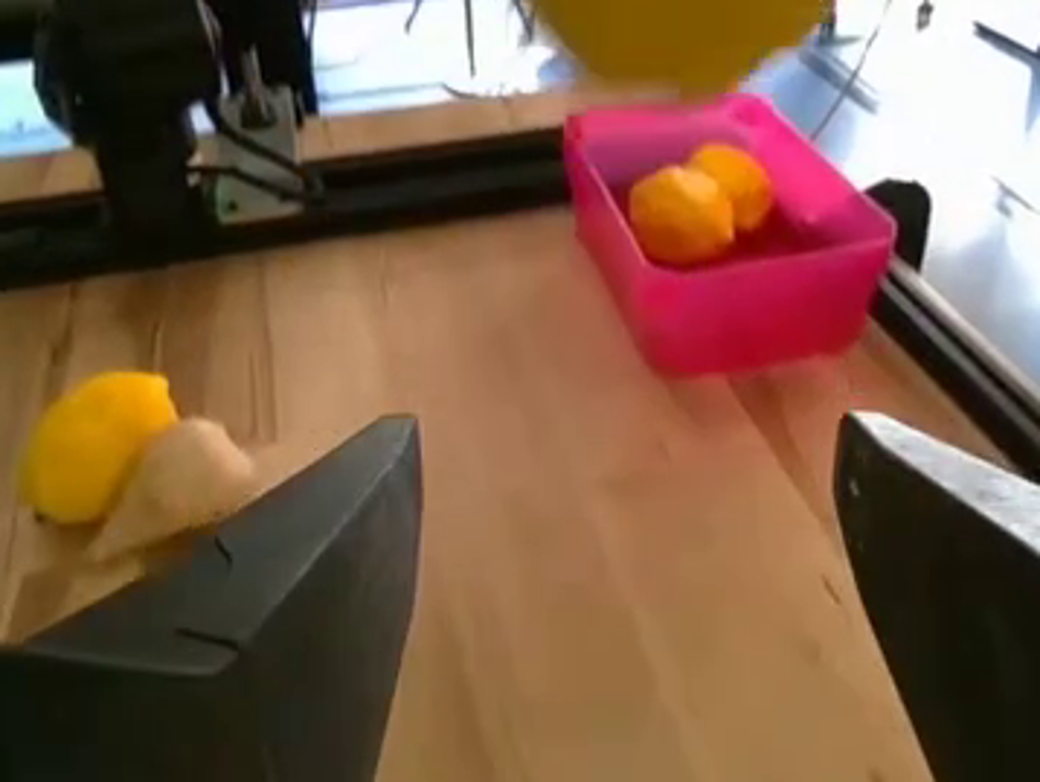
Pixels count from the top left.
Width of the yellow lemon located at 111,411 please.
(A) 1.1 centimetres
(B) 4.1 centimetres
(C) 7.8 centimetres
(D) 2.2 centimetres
B
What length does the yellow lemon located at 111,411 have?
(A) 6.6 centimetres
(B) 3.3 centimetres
A
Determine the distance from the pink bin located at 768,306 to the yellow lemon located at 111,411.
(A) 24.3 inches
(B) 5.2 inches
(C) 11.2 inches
C
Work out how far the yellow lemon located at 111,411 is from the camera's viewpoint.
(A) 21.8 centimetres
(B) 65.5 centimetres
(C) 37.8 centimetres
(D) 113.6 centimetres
C
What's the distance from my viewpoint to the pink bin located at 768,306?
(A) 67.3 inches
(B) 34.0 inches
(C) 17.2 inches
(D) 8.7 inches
C
